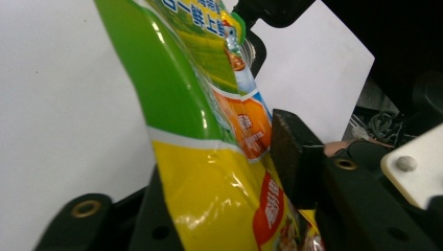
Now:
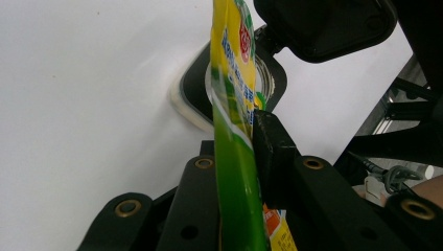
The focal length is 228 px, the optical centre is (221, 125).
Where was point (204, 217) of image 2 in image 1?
on the gripper
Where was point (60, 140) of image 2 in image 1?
[38, 134]
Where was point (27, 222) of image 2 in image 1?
out of view
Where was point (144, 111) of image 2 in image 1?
[131, 105]
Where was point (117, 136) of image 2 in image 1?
[102, 130]
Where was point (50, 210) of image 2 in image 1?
[16, 216]
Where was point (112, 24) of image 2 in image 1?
[99, 29]
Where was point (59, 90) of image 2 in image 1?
[42, 84]
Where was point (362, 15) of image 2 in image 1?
out of view
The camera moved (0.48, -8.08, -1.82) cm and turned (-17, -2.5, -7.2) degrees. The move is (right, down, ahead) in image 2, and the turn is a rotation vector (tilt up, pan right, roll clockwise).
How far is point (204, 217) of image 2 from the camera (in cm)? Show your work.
Same point in image 1: it moves with the camera, so can't triangulate
Estimated depth ≈ 5.5 cm
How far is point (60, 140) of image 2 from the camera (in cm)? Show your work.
Same point in image 1: (38, 134)
Lens distortion: small
With the camera's turn undone = (38, 134) rotated by (17, 2.5, 7.2) degrees = (50, 43)
Disparity in y = 43 - 140 = -97 px
Pixels from centre = 43 - 125 = -82 px
Depth = (focal length · move down - pixels from centre · move ahead) / disparity = (228 · (-8.08) - (-82) · (-1.82)) / (-97) = (-1842.24 - 149.24) / (-97) = -1991.48 / (-97) = 20.5 cm
